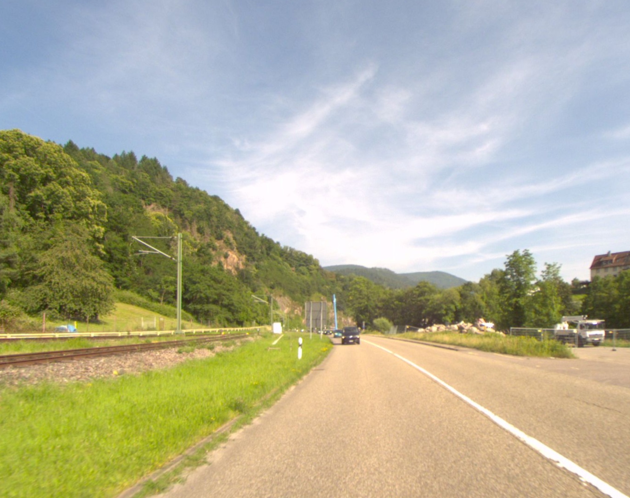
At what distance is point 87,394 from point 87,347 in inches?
368

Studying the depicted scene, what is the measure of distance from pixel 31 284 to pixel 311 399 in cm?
6333

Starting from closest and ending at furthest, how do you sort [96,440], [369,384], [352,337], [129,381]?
[96,440], [129,381], [369,384], [352,337]

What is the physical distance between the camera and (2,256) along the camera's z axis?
161 feet

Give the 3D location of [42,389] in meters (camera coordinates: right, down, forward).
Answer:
(-5.34, 2.86, 8.82)

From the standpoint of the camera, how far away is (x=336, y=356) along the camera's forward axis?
2487cm

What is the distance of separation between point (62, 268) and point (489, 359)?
175 feet

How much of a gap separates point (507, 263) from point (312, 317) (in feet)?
124

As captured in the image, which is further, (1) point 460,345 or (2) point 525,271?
(2) point 525,271

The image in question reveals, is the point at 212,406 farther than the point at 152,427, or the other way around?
the point at 212,406

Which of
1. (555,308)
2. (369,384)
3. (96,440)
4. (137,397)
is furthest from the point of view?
(555,308)

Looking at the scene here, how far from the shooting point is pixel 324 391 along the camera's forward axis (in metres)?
11.2

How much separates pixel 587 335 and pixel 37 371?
48.6 metres

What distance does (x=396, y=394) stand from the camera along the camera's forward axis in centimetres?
998

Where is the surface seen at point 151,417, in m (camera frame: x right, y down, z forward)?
(-2.66, 2.80, 7.00)

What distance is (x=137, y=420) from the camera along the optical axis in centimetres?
698

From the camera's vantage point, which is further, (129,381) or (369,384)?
(369,384)

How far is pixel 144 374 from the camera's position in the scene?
12.7 m

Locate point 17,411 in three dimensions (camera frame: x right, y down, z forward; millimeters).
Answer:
(-4887, 2741, 7360)

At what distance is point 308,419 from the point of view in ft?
25.2

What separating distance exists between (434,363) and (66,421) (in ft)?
49.4

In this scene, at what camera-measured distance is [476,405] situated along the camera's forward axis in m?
8.19

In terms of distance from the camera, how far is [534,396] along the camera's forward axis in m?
8.71
